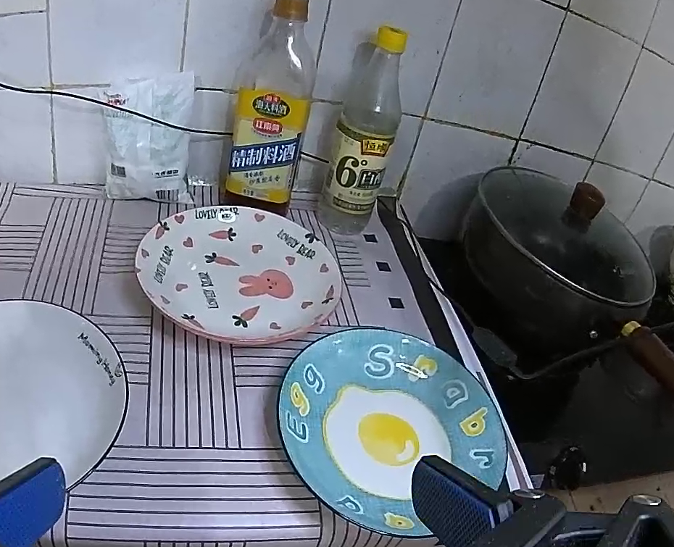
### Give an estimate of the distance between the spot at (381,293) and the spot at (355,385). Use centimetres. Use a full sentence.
Going straight from the spot at (381,293) to the spot at (355,385) covers 14 centimetres.

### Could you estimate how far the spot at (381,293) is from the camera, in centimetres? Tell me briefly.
The depth of the spot at (381,293) is 58 centimetres.

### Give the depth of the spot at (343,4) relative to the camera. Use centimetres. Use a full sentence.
The distance between the camera and the spot at (343,4) comes out to 55 centimetres.

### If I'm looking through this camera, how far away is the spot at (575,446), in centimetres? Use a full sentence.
The spot at (575,446) lies at roughly 57 centimetres from the camera.

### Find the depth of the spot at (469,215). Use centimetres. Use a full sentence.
Seen from the camera, the spot at (469,215) lies at a depth of 64 centimetres.

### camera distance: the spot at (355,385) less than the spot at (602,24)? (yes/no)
Yes

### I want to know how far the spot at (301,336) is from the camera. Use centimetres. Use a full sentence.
Looking through the camera, the spot at (301,336) is about 50 centimetres away.

